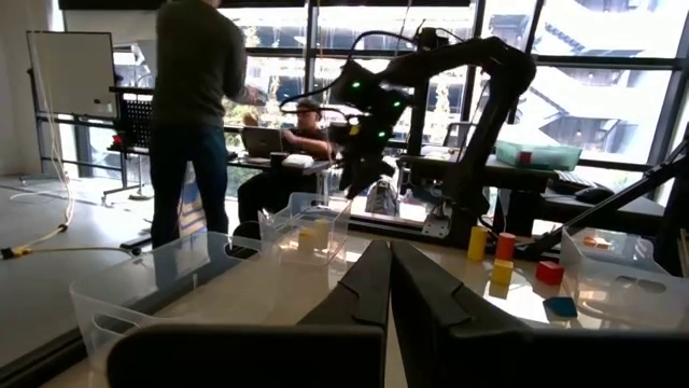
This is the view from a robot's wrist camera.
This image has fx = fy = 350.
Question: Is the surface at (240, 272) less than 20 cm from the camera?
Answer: Nope.

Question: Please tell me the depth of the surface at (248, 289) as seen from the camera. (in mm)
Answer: 505 mm.

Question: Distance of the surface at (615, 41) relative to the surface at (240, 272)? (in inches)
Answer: 133.8 in.

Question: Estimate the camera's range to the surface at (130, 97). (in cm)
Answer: 226.9 cm.

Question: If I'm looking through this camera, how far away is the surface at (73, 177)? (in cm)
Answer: 391.2 cm.

